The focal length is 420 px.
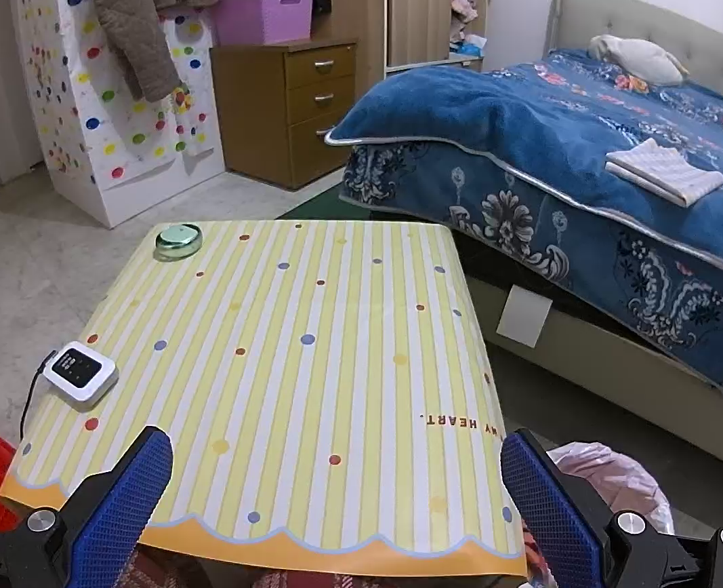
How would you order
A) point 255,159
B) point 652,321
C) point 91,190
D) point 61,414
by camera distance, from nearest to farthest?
point 61,414, point 652,321, point 91,190, point 255,159

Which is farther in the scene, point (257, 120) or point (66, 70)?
point (257, 120)

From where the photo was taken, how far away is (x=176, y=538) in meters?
0.256

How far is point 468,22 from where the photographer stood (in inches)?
81.64

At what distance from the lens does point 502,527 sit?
0.285 metres

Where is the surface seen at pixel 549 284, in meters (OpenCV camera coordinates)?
(0.328, -0.020, 0.680)

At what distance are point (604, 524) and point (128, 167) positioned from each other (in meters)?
1.730

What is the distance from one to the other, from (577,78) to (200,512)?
1.744 metres

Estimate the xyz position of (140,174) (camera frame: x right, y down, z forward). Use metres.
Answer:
(-0.872, -0.490, 1.458)

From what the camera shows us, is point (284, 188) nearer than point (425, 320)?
No

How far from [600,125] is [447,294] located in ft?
1.675

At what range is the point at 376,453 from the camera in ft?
1.082

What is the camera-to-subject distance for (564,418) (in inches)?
32.66

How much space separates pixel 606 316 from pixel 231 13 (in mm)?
1609

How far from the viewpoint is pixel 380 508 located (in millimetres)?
290

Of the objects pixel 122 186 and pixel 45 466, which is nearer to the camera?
pixel 45 466

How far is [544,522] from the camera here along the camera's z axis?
8.1cm

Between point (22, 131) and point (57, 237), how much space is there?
5.075 feet

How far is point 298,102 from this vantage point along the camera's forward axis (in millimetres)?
1442

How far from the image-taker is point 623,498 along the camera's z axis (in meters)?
0.464

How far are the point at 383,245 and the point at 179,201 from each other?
1335 millimetres

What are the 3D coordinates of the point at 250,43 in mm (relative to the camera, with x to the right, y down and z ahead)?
(-406, -966, 1352)

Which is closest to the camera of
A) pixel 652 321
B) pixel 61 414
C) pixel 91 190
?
pixel 61 414
